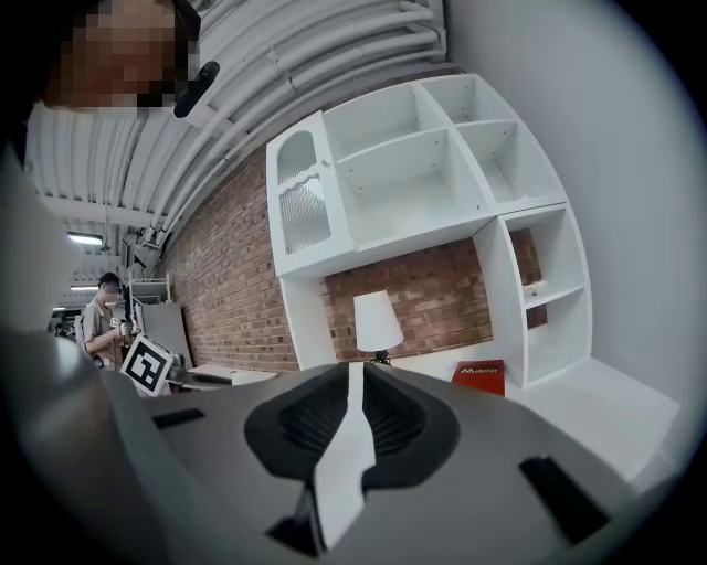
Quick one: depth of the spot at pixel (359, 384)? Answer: It's about 66.0 centimeters away.
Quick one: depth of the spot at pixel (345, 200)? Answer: It's about 50.5 centimeters away.
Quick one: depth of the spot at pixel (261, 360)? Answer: It's about 105.8 centimeters away.
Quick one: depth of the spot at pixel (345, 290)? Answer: It's about 83.1 centimeters away.
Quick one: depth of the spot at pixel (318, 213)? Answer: It's about 50.9 centimeters away.
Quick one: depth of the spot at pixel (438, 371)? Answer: It's about 59.6 centimeters away.
